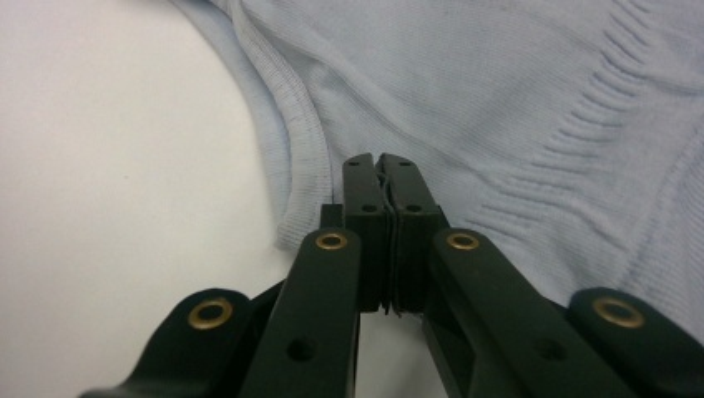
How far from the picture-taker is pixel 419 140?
0.405ft

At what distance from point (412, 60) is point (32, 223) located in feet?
0.51

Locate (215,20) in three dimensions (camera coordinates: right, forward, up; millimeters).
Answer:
(-64, 167, 84)

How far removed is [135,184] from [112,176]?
0.01m

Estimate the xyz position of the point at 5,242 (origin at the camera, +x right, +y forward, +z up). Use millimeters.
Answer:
(-127, 131, -16)

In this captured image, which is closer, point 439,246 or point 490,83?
point 439,246

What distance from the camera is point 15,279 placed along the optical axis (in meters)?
0.12

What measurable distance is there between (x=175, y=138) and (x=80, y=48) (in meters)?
0.09

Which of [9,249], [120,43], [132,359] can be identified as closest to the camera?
[132,359]

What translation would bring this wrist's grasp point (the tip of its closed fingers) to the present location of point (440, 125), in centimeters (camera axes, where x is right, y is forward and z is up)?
(2.1, 1.3, 2.8)

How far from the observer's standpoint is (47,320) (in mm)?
115

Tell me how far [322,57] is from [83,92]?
0.371 ft

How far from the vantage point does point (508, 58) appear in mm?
127

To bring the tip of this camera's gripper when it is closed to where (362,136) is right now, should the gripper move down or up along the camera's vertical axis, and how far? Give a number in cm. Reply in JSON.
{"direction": "up", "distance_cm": 2.4}

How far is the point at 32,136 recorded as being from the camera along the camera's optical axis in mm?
154

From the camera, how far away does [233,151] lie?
0.13 meters

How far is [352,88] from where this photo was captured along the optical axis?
0.13 m

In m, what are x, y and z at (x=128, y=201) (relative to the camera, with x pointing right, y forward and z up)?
(-0.082, 0.131, -0.001)

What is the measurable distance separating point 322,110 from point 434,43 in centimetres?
4.8

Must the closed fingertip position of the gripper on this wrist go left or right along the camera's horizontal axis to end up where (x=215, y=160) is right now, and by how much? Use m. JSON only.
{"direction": "left", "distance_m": 0.061}

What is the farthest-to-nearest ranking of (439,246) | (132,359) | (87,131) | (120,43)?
(120,43) → (87,131) → (132,359) → (439,246)

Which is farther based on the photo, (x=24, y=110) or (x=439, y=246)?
(x=24, y=110)

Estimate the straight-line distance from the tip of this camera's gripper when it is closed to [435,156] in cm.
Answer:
2.6

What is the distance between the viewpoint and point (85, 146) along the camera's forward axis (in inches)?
5.78

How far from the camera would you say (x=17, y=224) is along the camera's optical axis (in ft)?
0.44

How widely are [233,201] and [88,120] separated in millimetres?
85

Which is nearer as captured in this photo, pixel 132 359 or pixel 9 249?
pixel 132 359
